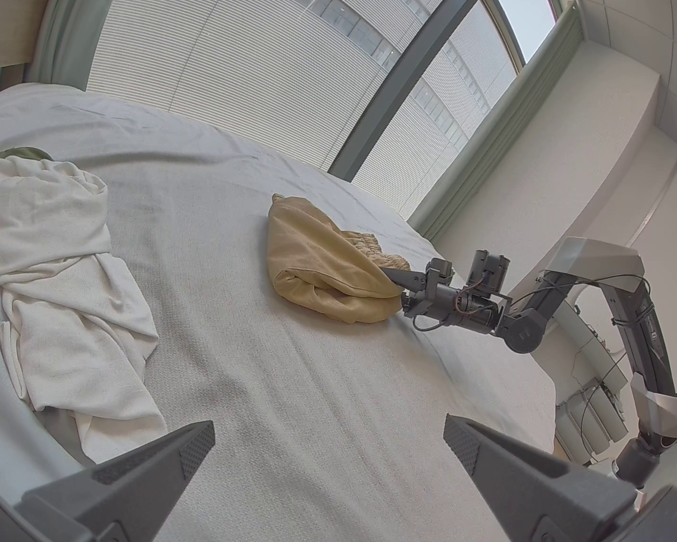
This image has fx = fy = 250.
<question>the depth at the spot at pixel <514, 385>? [mm] Answer in a sentence.</question>
<answer>It's roughly 492 mm from the lens.</answer>
<question>Looking at this photo, what's the depth of the spot at pixel <334, 330>? [mm] Tell me briefly.</question>
<answer>About 299 mm from the camera.</answer>
<question>Looking at this photo, what's the depth of the spot at pixel <395, 306>? [mm] Tell me briefly.</question>
<answer>Estimated at 381 mm.</answer>
<question>From the camera, how far is the spot at pixel <148, 433>? [mm] Tell me briefly.</question>
<answer>Maybe 102 mm.</answer>
<question>is the camera less than 66 mm away from the spot at pixel <124, 335>
(Y/N)</question>
<answer>N.</answer>
